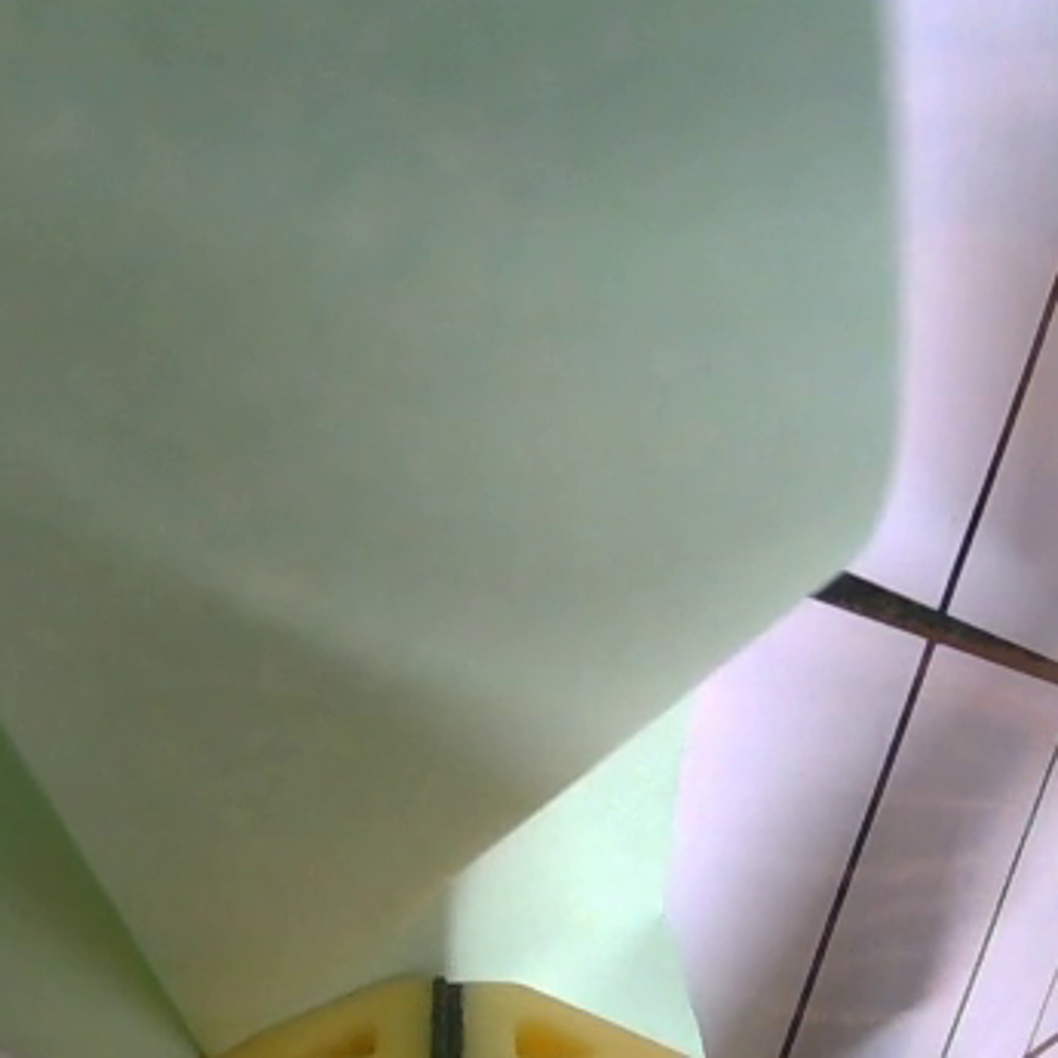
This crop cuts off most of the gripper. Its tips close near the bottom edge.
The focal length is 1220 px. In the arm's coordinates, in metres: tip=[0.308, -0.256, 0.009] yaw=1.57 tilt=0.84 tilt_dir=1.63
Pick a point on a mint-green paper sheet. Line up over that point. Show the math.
Mint-green paper sheet: pixel (219, 317)
Spot straight below the gripper: (421, 1025)
Gap right in the picture ≈ -0.015 m
Gap up in the picture ≈ 0.058 m
Picture right, in the arm's axes = (cos(yaw), sin(yaw)) = (cos(1.57), sin(1.57)) = (0.001, 1.000)
Picture up, in the arm's axes = (-sin(yaw), cos(yaw)) = (-1.000, 0.001)
Move = gap right * picture right + gap up * picture up = -0.015 * (0.001, 1.000) + 0.058 * (-1.000, 0.001) = (-0.058, -0.015) m
New position = tip + move = (0.308, -0.256) + (-0.058, -0.015) = (0.250, -0.271) m
Length of the move = sqrt((-0.058)^2 + (-0.015)^2) = 0.060 m
Already lined up (within 0.02 m)? 0.060 >= 0.02, so no
